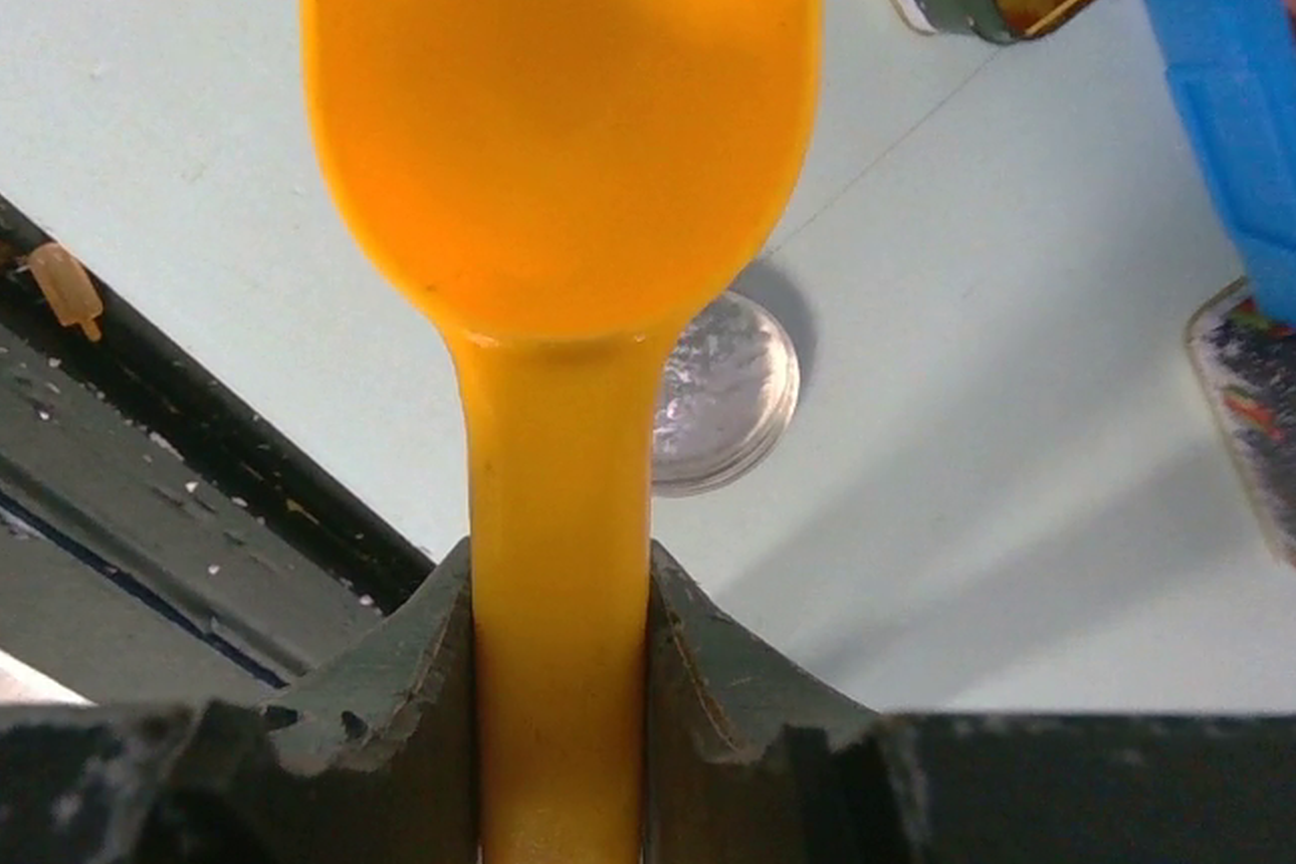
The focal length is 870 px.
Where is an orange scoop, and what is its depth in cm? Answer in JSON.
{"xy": [559, 111], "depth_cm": 9.2}
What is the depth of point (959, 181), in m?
0.308
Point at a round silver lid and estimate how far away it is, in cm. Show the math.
Pixel: (730, 370)
Endpoints: (711, 486), (746, 298)
Span in the image = √((746 − 711)² + (486 − 298)²) = 191 px
Real span ≈ 7.5 cm
Depth = focal length × real span ÷ span in the image = 870 × 7.5 ÷ 191 = 34.2 cm
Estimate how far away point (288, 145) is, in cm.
27.4
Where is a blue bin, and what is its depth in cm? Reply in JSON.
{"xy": [1234, 49], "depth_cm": 24.4}
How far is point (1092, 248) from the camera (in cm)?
32.7
